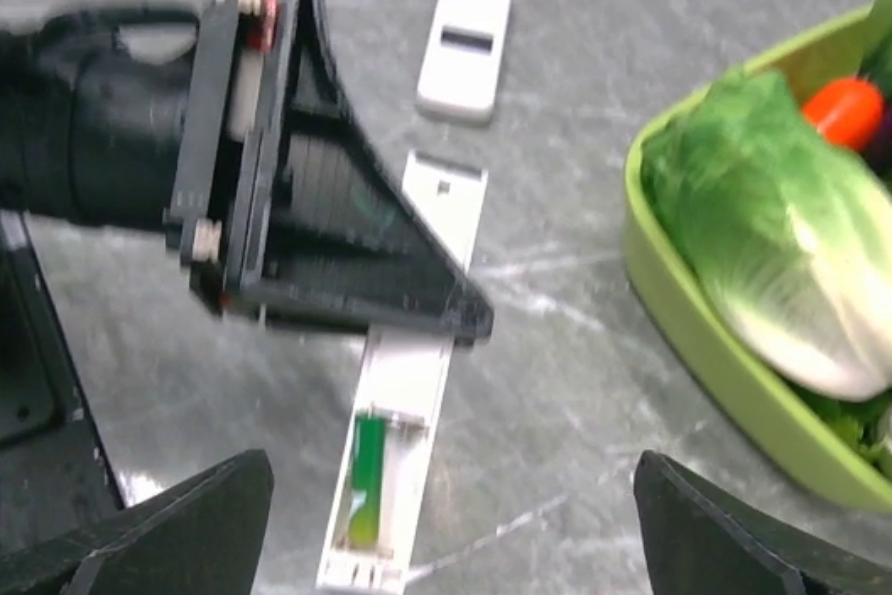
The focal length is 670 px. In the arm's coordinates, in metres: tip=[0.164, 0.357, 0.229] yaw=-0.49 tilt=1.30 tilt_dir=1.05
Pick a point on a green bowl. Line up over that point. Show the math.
Green bowl: pixel (752, 394)
Where the gripper would land: (420, 586)
Offset right in the image: about 0.169 m
Offset up in the image: about 0.093 m
Image right, in the arm's axes = (cos(yaw), sin(yaw)) = (cos(-0.49), sin(-0.49)) = (0.882, -0.471)
Image up, in the arm's axes = (-sin(yaw), cos(yaw)) = (0.471, 0.882)
Move = offset right * image right + offset up * image up = 0.169 * (0.882, -0.471) + 0.093 * (0.471, 0.882) = (0.193, 0.002) m
New position = tip + move = (0.164, 0.357) + (0.193, 0.002) = (0.357, 0.359) m
Length of the move = sqrt(0.193^2 + 0.002^2) = 0.193 m
Already lined up (within 0.02 m)? 0.193 >= 0.02, so no
